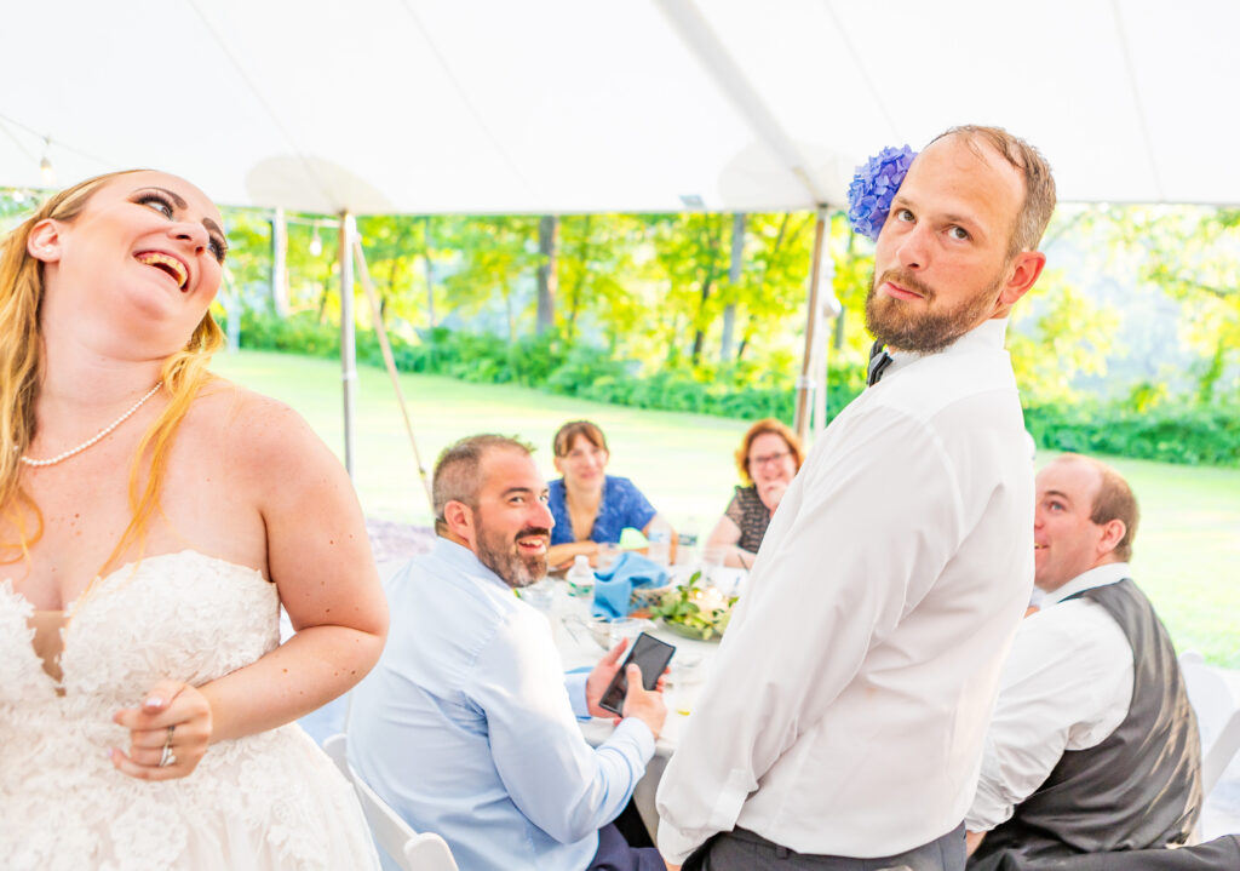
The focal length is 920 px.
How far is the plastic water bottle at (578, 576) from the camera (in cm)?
327.6
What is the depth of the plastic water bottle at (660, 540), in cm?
370.3
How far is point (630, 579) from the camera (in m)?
2.96
